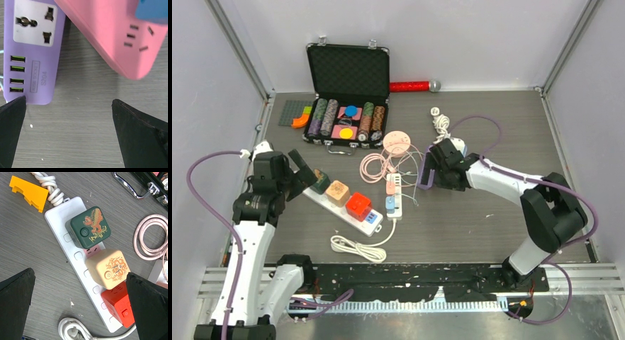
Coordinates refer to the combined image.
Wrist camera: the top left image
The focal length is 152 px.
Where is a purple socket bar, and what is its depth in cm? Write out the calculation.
Location: (34, 52)
Edges: (4, 51), (60, 52)
Apparent size = √((60 − 4)² + (52 − 51)²) = 56 px
Physical size ≈ 4.8 cm
Distance = focal length × physical size ÷ apparent size = 152 × 4.8 ÷ 56 = 13.0 cm
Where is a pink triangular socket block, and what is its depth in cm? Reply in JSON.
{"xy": [111, 38], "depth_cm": 11.2}
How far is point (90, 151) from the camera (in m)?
0.212
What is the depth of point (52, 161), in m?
0.231
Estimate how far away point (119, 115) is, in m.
0.126
